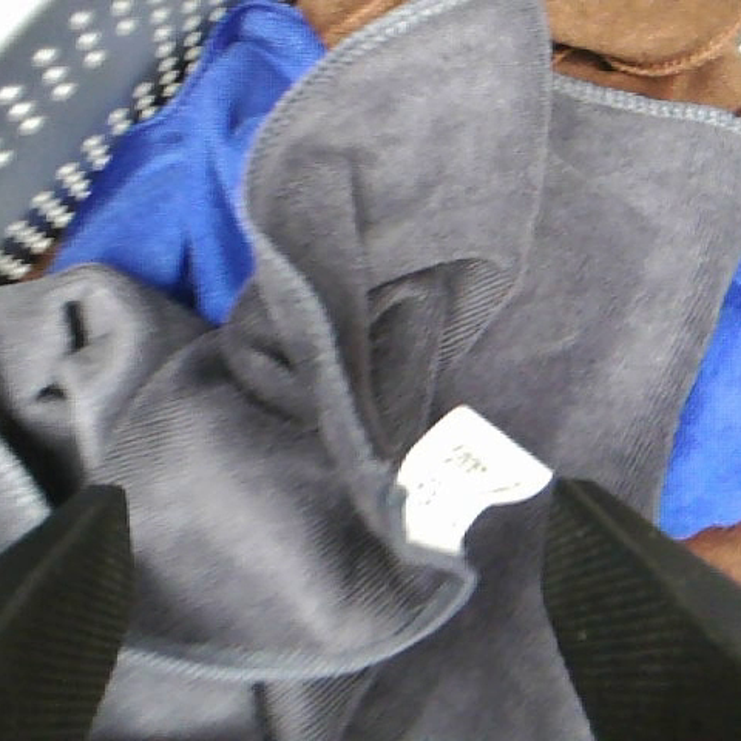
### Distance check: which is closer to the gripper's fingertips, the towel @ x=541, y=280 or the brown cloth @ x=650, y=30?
the towel

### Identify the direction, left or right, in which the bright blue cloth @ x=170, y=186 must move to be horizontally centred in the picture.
right

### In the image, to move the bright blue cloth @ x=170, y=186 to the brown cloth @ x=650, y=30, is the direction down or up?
up

